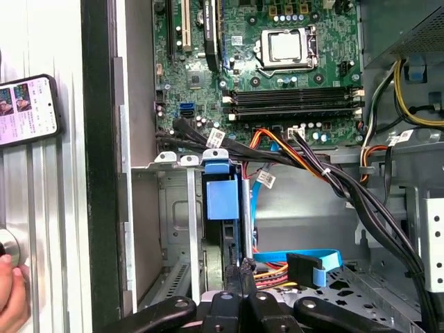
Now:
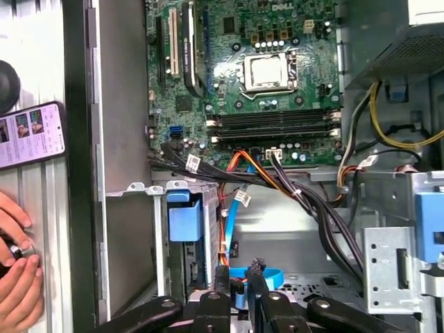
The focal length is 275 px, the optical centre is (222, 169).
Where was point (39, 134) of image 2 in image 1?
[25, 112]
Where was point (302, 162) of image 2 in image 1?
[323, 143]
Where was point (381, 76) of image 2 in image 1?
[404, 54]
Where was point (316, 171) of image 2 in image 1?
[335, 153]
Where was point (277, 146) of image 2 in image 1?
[299, 125]
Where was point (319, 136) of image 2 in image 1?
[341, 115]
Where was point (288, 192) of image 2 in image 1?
[317, 171]
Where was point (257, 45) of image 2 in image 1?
[275, 18]
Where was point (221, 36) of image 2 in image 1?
[236, 8]
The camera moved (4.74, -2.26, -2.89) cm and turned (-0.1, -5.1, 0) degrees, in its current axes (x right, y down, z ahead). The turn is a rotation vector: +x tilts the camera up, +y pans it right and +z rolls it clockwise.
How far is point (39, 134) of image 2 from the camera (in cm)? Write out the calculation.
Same point in image 1: (25, 112)
Lens distortion: small
With the camera's turn undone = (25, 112) rotated by (0.1, 5.1, 0) degrees = (60, 115)
Parallax in x = 60 - 39 = 21 px
Pixels from centre = 60 - 222 = -162 px
Depth = (focal length * move right - pixels from centre * move ahead) / parallax = (275 * 4.74 - (-162) * (-2.89)) / 21 = (1303.5 - 468.18) / 21 = 835.32 / 21 = 39.8 cm
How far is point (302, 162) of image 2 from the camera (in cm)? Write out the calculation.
Same point in image 1: (323, 143)
Lens distortion: small
With the camera's turn undone = (323, 143) rotated by (0.1, 5.1, 0) degrees = (352, 142)
Parallax in x = 352 - 302 = 50 px
Pixels from centre = 352 - 222 = 130 px
Depth = (focal length * move right - pixels from centre * move ahead) / parallax = (275 * 4.74 - 130 * (-2.89)) / 50 = (1303.5 - (-375.7)) / 50 = 1679.2 / 50 = 33.6 cm
